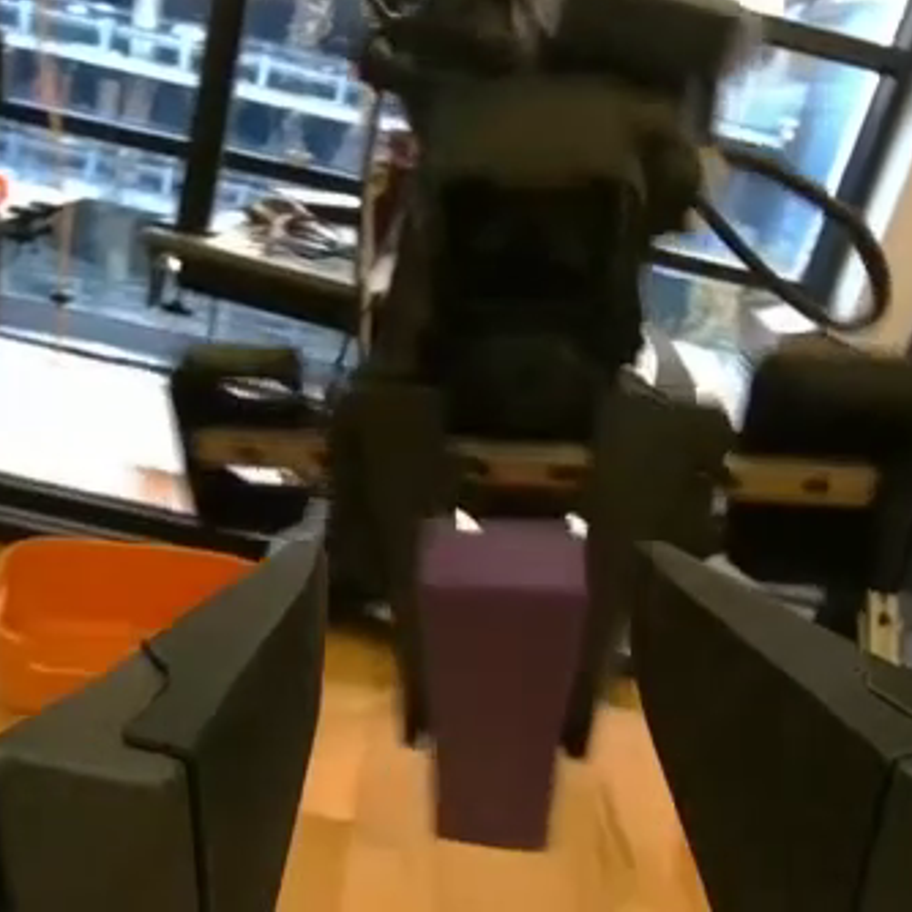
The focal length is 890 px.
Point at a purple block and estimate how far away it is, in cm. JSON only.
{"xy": [503, 596], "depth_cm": 14.3}
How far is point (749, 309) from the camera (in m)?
3.412
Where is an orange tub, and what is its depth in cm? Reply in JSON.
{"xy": [83, 599], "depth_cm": 55.6}
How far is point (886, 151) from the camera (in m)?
3.260
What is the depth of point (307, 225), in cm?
122.2
